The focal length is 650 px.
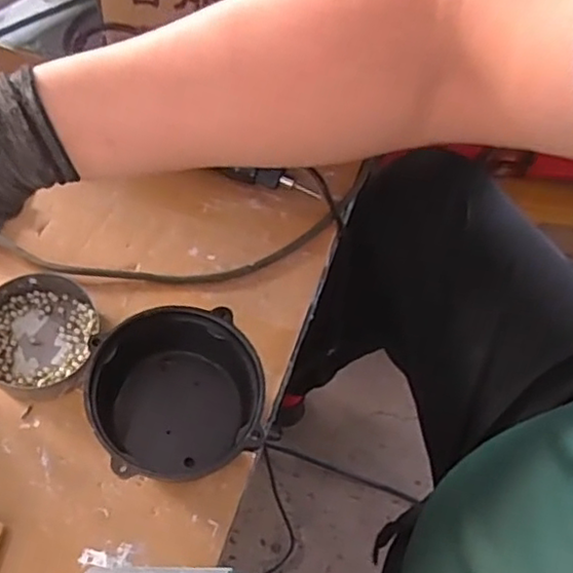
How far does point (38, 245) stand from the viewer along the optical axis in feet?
1.92

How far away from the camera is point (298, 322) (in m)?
0.57

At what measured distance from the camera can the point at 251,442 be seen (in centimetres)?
44.4

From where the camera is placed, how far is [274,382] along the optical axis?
0.55 m

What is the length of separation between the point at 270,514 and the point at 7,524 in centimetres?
61.5

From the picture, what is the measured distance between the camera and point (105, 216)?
1.983 feet

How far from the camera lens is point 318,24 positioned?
360mm

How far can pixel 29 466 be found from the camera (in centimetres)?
47.7

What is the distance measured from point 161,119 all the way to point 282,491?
2.556 feet

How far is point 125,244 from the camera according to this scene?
59.4cm

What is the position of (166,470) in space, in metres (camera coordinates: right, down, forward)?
(-0.092, 0.142, 0.475)

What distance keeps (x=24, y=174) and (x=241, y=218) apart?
0.26 meters

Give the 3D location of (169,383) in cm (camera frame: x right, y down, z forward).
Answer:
(-9.6, 7.9, 51.1)

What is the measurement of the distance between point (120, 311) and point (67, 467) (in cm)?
14.7

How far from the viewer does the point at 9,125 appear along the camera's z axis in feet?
1.21

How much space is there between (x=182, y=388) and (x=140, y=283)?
4.54 inches

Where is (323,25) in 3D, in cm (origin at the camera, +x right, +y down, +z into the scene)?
(1.4, -12.7, 36.0)

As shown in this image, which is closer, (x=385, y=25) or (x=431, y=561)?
(x=385, y=25)

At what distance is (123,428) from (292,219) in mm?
257
